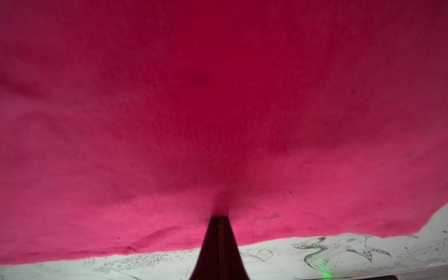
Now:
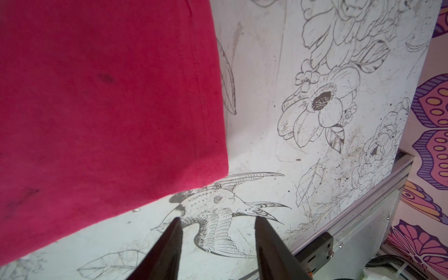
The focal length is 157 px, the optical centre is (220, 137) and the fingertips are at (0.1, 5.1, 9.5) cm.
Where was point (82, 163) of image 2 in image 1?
[318, 204]
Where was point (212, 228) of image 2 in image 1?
[325, 253]
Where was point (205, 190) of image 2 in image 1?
[350, 234]
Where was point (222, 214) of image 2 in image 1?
[341, 248]
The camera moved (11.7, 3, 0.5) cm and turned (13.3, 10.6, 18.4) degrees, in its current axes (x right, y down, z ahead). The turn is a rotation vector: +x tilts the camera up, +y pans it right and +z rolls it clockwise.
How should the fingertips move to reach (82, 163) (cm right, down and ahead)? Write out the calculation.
Match in image 1: (318, 204)
Lens distortion: small
With the camera's turn undone = (318, 204) rotated by (-13.3, -10.6, -18.4) degrees = (311, 210)
Disparity in x = 311 - 82 = 229 px
Pixels from centre = 311 - 220 = 91 px
Depth = (focal length * move right - pixels from centre * move ahead) / disparity = (157 * 11.7 - 91 * 0.5) / 229 = (1836.9 - 45.5) / 229 = 1791.4 / 229 = 7.8 cm
Right of the camera = (x - centre x) * depth / focal length = (82 - 220) * 7.8 / 157 = -6.9 cm
Down from the camera = (y - centre y) * depth / focal length = (163 - 137) * 7.8 / 157 = 1.3 cm
Offset = (right, down, depth) - fingertips = (-6.9, 1.3, 7.8) - (0.1, 5.1, 9.5) = (-7.0, -3.8, -1.7) cm
If I closed now, would that point be between the fingertips? no
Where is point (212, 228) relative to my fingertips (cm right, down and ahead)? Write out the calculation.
Match in image 1: (325, 253)
Lens distortion: small
With the camera's turn undone = (325, 253) rotated by (-13.3, -10.6, -18.4) degrees = (339, 259)
Disparity in x = 339 - 212 = 127 px
Pixels from centre = 339 - 220 = 119 px
Depth = (focal length * move right - pixels from centre * move ahead) / disparity = (157 * 11.7 - 119 * 0.5) / 127 = (1836.9 - 59.5) / 127 = 1777.4 / 127 = 14.0 cm
Right of the camera ≈ -0.7 cm
Down from the camera ≈ 7.6 cm
Offset = (right, down, depth) - fingertips = (-0.7, 7.6, 14.0) - (0.1, 5.1, 9.5) = (-0.8, 2.5, 4.5) cm
If I closed now, would that point be between the fingertips? no
